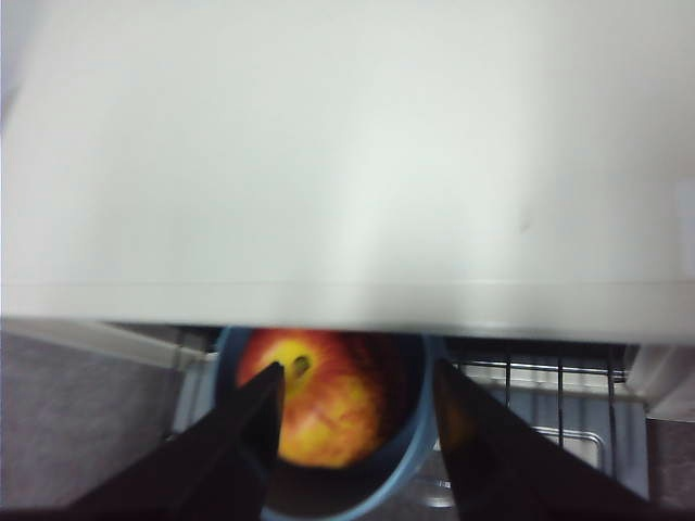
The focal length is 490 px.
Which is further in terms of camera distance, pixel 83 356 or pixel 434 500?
pixel 83 356

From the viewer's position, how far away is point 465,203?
0.406 ft

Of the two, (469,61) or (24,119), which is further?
(24,119)

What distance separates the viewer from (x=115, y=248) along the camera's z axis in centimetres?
17.3

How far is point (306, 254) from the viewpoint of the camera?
13.9 centimetres

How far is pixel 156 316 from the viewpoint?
0.156m

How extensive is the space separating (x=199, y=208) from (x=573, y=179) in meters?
0.113

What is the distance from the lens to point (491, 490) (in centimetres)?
8.2

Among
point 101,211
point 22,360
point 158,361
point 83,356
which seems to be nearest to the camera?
point 101,211

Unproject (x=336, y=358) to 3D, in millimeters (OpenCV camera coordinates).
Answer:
(-7, 37, 181)

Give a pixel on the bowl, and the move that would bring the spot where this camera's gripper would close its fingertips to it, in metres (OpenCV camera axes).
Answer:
(405, 469), offset (0.017, 0.045, 0.051)

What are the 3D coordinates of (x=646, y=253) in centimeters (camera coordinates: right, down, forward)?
(6.1, -0.1, 10.4)

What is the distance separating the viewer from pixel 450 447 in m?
0.105

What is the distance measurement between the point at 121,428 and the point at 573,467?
0.412 m

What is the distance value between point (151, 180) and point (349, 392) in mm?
105

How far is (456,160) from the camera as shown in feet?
0.422

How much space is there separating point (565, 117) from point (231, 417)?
10.2 centimetres

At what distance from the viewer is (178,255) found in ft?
0.523
